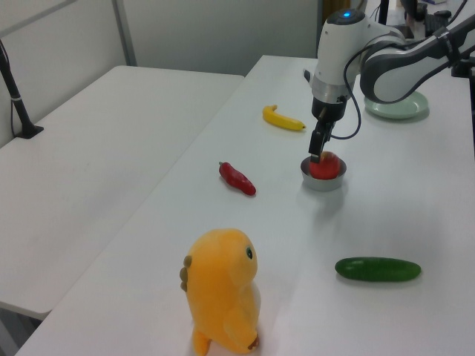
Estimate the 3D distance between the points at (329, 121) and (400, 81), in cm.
21.5
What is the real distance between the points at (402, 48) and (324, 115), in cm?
21.7
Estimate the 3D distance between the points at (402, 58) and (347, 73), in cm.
13.4
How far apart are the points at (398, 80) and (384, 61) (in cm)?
4.3
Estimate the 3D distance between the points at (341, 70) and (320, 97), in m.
0.08
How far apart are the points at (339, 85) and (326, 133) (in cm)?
13.9
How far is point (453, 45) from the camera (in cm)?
78.6
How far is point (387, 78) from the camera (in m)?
0.82
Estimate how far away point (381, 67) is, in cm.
82.1
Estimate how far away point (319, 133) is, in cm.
100.6
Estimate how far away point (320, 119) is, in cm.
101.2
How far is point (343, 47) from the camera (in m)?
0.88
